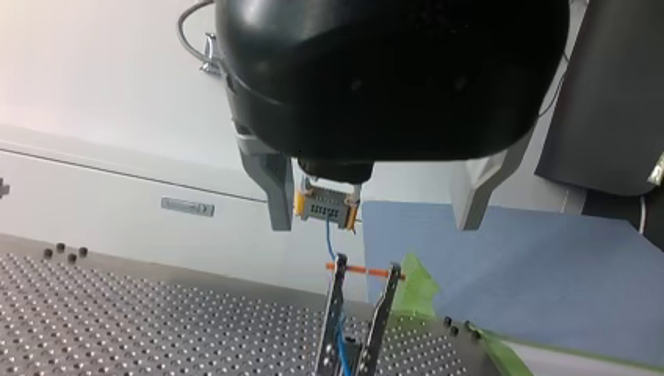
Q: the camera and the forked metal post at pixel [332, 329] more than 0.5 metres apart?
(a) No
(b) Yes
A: (a) No
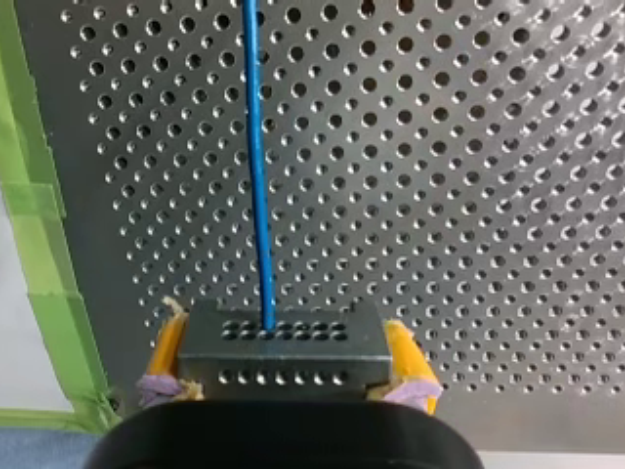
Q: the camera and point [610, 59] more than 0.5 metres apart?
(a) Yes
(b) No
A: (b) No
